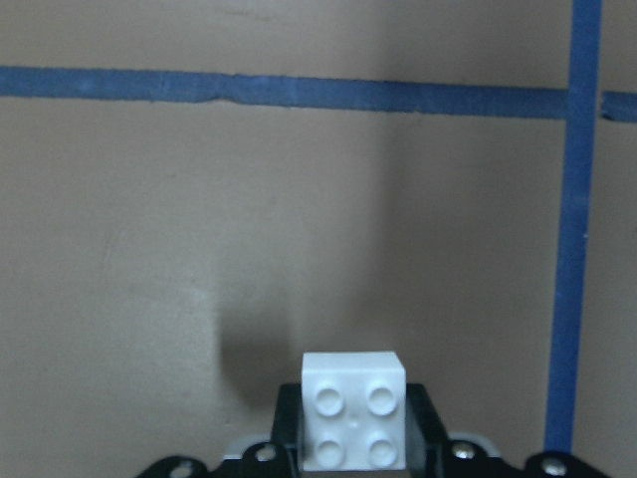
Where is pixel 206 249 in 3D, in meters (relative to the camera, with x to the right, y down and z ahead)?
(-0.040, 0.003, 0.162)

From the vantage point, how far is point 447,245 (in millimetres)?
162

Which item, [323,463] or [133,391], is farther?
[133,391]

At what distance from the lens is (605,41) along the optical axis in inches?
6.24

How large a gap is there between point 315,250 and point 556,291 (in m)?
0.087

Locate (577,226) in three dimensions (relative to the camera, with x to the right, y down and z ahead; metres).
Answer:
(0.090, -0.005, 0.162)

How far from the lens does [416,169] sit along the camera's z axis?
161mm

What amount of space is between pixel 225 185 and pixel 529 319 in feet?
0.383

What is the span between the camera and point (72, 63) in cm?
15.7

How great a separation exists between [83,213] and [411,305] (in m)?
0.119

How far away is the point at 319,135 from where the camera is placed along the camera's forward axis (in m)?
0.159

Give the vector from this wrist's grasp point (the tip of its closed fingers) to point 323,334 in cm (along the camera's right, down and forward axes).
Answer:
(-1.1, -2.4, 0.3)

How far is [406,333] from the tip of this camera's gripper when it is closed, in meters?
0.031

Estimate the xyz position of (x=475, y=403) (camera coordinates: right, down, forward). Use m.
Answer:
(0.055, 0.058, 0.165)

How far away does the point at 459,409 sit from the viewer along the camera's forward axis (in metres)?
0.165

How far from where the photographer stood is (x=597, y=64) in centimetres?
15.8

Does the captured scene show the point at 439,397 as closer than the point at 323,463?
No

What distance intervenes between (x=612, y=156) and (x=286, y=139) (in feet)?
0.375

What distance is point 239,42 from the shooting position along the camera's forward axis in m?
0.157

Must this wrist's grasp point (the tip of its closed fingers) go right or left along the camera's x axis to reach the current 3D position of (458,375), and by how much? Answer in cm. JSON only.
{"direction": "right", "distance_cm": 3.7}

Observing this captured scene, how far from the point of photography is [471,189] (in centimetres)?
16.1

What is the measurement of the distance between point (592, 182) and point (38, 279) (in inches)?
7.76

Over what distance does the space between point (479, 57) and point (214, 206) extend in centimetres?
10.5
